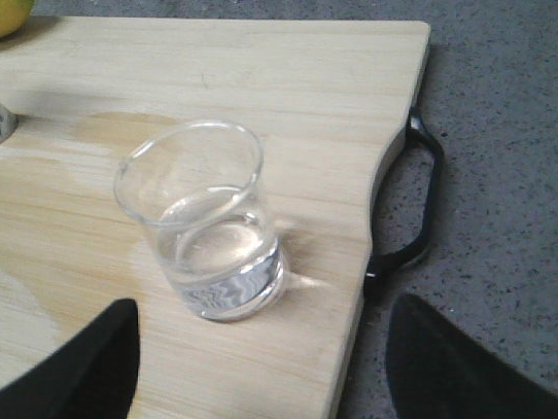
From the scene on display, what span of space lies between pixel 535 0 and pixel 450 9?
0.055 metres

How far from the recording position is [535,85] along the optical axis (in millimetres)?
279

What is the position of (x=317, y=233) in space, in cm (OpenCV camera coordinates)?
(1.6, 1.0, 20.8)

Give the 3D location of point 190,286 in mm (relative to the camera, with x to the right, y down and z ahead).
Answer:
(-31, 27, 176)

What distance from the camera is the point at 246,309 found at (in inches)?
7.31

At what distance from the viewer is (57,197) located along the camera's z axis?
0.824 feet

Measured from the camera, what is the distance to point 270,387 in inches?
6.60

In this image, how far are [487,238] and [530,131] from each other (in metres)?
0.075

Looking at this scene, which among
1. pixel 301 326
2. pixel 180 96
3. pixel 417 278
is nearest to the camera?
pixel 301 326

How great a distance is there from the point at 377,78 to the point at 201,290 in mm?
161

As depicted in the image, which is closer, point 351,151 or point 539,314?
point 539,314

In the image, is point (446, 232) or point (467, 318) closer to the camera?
point (467, 318)

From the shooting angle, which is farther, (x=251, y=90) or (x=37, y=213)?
(x=251, y=90)

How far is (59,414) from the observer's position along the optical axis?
0.073 metres

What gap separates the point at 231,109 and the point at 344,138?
70mm

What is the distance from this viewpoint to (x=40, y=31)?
1.268ft

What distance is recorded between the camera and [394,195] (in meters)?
0.239

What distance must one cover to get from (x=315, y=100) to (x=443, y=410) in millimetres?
204

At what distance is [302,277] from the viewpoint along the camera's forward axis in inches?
7.65

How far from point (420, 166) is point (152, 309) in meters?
0.143

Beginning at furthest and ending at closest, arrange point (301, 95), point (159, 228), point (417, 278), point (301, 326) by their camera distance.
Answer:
point (301, 95)
point (417, 278)
point (301, 326)
point (159, 228)

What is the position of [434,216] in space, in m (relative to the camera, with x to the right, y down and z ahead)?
(0.070, 0.003, 0.228)

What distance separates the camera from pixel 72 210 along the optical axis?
0.795 ft
